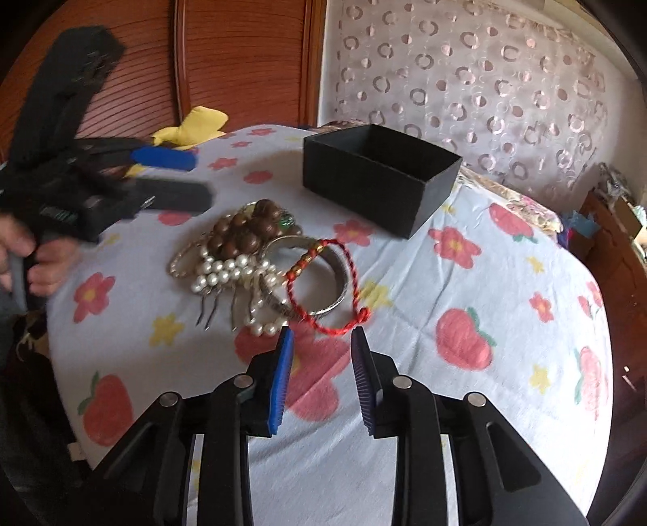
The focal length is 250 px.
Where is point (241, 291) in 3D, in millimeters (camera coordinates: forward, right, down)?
(160, -54, 12)

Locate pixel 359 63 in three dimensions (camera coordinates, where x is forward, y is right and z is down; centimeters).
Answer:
(152.5, 31.4, -175.9)

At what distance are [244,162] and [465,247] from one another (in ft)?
0.944

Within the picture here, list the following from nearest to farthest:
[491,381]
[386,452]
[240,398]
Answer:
1. [240,398]
2. [386,452]
3. [491,381]

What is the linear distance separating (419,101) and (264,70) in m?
1.320

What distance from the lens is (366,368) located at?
82 millimetres

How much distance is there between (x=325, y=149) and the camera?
20.4 cm

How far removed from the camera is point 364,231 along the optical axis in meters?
0.212

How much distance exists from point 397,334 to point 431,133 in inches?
81.35

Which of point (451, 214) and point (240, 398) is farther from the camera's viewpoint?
point (451, 214)

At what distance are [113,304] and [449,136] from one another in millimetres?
2146

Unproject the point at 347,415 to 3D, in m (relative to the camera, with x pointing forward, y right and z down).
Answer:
(0.113, 0.013, 0.073)

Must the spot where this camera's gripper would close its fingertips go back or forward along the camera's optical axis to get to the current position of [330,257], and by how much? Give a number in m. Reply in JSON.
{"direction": "forward", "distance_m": 0.047}

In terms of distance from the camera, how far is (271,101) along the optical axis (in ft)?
3.175

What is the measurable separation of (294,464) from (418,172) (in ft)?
0.998

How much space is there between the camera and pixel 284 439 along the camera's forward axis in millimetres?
102

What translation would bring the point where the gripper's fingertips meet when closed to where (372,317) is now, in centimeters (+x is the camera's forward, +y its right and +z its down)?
(2.5, 3.1, -0.9)

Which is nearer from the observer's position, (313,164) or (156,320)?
(156,320)

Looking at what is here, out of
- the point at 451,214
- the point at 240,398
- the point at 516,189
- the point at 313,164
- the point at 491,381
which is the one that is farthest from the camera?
the point at 516,189

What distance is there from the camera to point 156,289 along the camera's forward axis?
0.157 meters

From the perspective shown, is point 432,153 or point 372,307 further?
point 432,153

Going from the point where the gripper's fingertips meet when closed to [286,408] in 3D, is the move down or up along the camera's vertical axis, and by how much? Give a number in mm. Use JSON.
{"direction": "down", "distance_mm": 33}

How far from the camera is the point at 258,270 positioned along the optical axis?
150 mm

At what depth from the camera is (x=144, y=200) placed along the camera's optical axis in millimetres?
94

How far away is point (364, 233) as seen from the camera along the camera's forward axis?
0.211 meters

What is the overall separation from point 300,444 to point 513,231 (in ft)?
1.036

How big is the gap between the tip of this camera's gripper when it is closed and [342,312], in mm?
31
